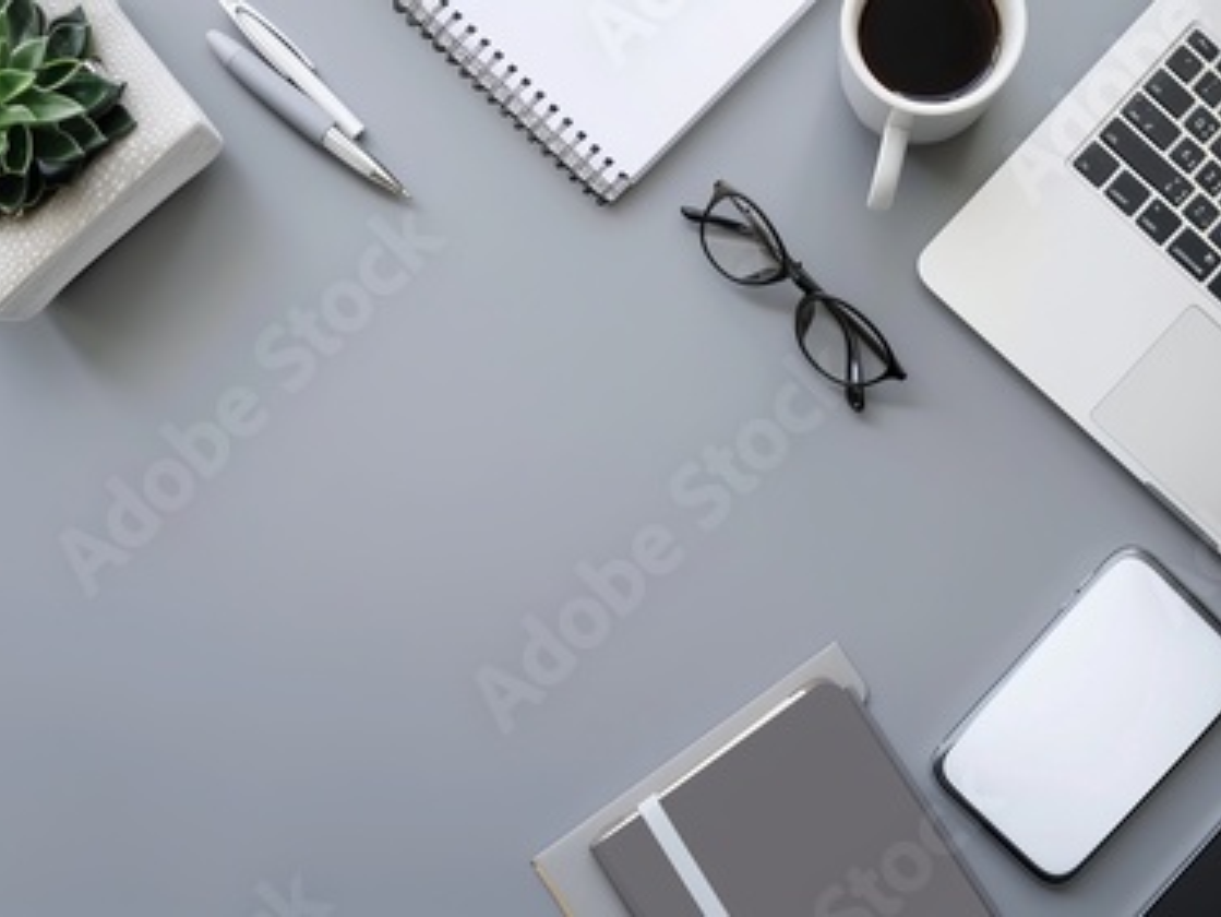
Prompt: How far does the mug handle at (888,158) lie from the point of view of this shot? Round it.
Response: About 4 feet

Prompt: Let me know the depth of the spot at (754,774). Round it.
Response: About 4 feet

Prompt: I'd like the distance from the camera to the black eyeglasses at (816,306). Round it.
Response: About 4 feet

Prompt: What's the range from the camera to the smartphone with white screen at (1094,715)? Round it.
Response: About 4 feet

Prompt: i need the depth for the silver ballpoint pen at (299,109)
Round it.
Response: About 4 feet

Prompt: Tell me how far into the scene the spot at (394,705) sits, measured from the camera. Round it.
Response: About 4 feet

